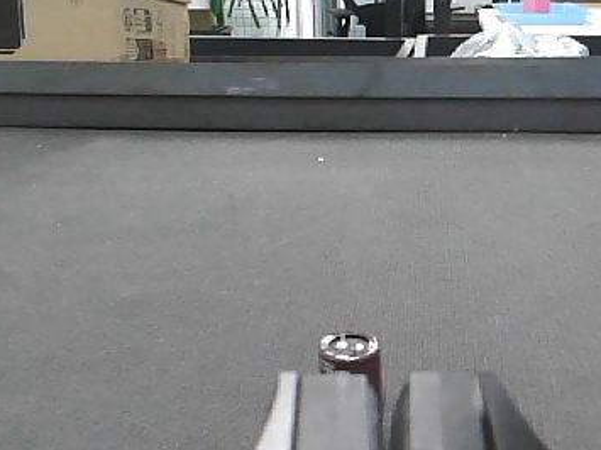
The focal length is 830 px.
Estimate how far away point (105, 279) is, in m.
0.568
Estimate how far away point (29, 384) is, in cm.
44.2
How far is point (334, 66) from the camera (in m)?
0.932
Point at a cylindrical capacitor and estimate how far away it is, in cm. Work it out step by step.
Pixel: (347, 352)
Endpoints: (320, 367), (380, 367)
Apparent size = 380 - 320 = 60 px
Physical size ≈ 2.9 cm
Depth = focal length × physical size / apparent size = 830 × 2.9 / 60 = 40.1 cm
